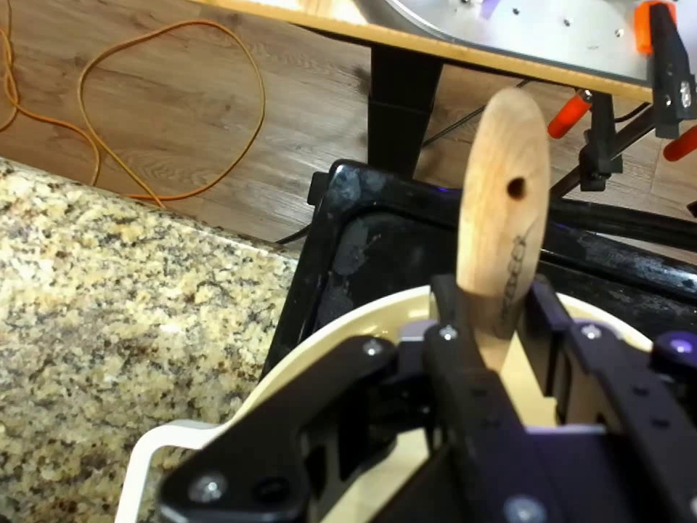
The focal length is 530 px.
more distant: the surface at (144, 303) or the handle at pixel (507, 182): The surface at (144, 303).
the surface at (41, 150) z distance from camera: 1.332 m.
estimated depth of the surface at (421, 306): 0.233 m.
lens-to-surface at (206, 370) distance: 0.398 m.
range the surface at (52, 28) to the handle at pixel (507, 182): 1.549 m.
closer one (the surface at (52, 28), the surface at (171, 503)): The surface at (171, 503).
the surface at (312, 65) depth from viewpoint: 1.355 m.
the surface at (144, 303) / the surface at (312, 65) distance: 1.086 m.
